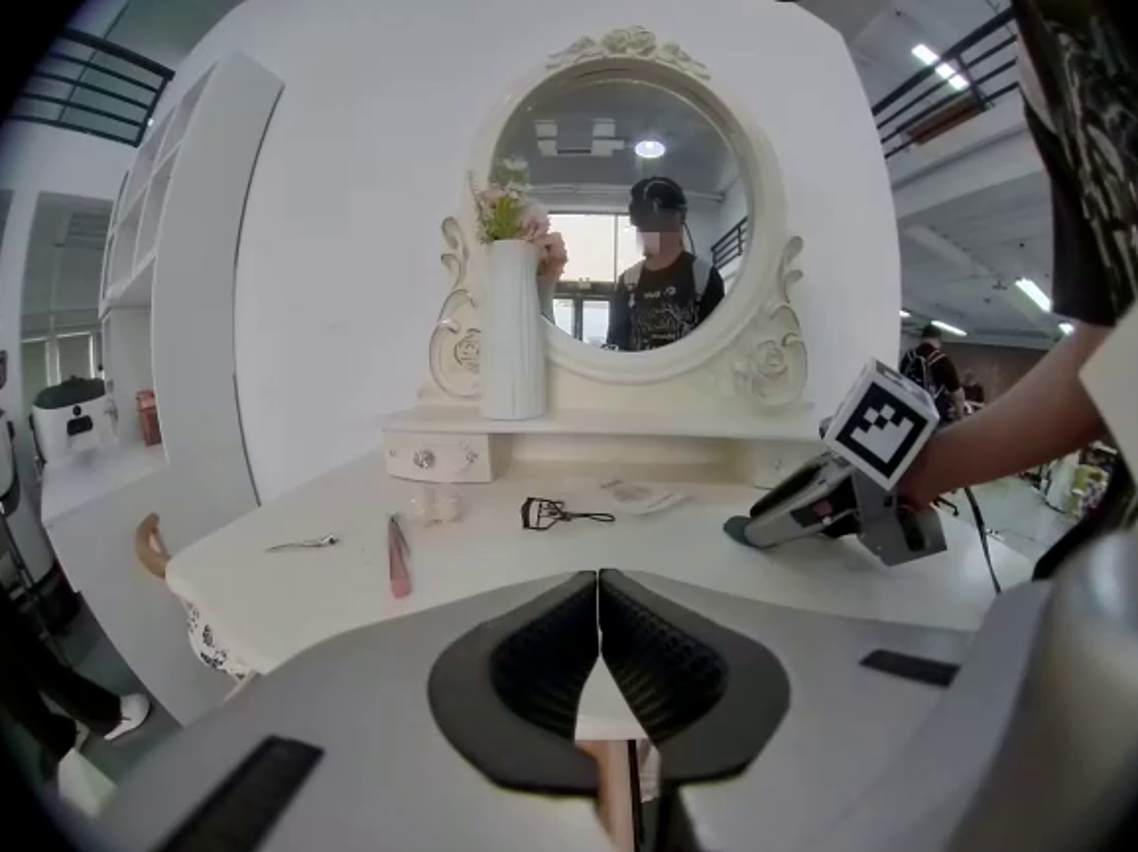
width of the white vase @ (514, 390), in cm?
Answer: 7.9
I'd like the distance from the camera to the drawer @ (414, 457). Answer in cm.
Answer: 37.4
